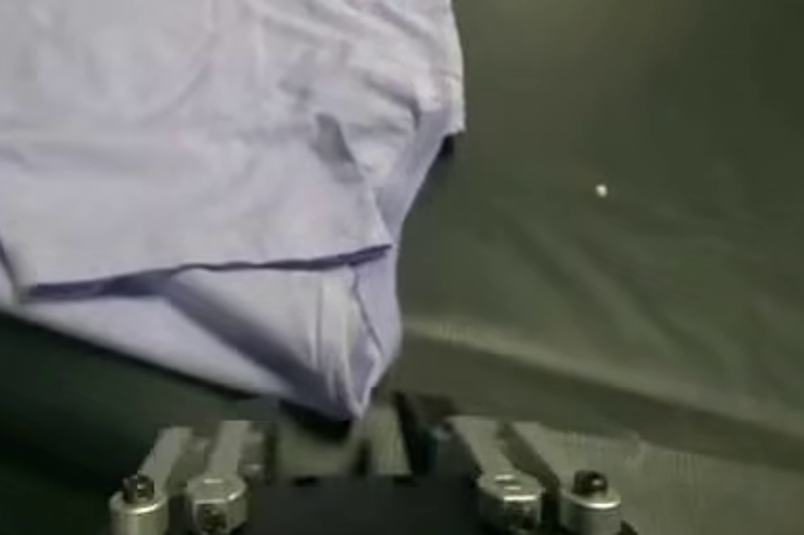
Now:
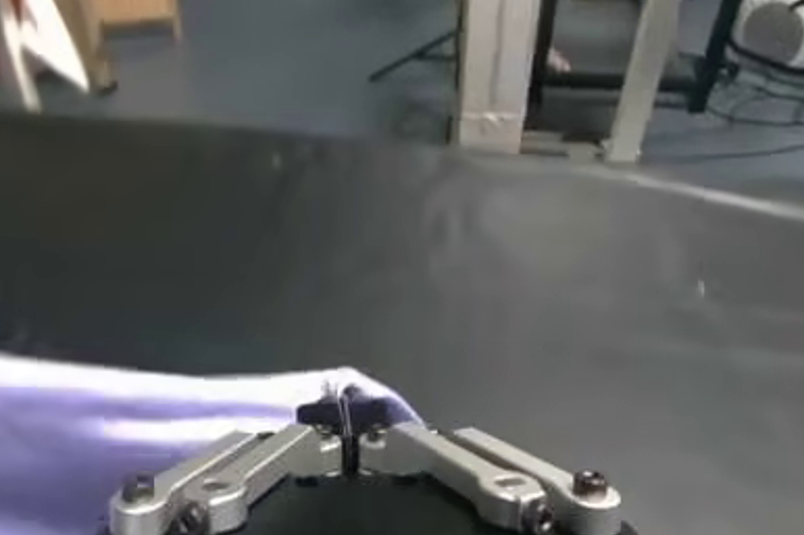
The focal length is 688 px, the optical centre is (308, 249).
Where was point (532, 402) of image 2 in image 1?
out of view
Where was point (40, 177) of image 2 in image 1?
out of view
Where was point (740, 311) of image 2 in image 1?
out of view
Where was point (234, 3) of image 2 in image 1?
out of view
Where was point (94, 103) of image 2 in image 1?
out of view
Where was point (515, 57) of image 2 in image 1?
out of view
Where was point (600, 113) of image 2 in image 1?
out of view
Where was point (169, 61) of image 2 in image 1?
out of view
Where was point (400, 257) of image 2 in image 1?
out of view
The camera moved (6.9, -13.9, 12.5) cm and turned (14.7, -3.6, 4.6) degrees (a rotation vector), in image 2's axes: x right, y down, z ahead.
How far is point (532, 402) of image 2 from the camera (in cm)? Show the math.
In image 1: out of view, so can't triangulate
Estimated depth ≈ 33.4 cm
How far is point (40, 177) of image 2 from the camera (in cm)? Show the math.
In image 1: out of view, so can't triangulate
Estimated depth ≈ 50.7 cm
